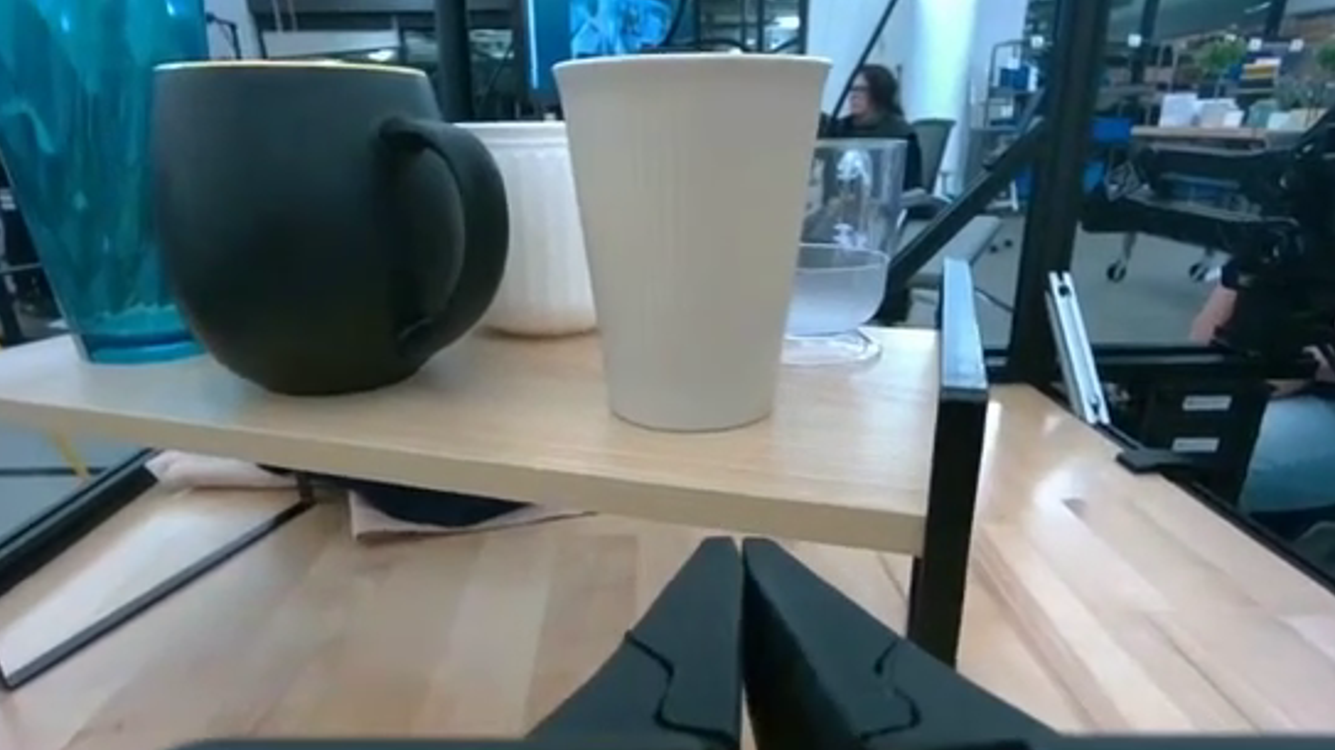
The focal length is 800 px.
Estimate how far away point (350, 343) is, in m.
0.271
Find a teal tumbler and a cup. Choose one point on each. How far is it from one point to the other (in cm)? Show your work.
Teal tumbler: pixel (62, 50), depth ≈ 28.7 cm
Cup: pixel (692, 207), depth ≈ 21.7 cm
Gap across the image ≈ 24.1 cm
Depth gap = 28.7 − 21.7 = 7.0 cm
Total distance = √(gap across the image² + depth gap²) = √(24.1² + 7.0²) = 25.1 cm
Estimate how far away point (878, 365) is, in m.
0.321
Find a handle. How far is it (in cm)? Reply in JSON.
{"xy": [406, 136], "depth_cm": 24.7}
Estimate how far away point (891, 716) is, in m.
0.061
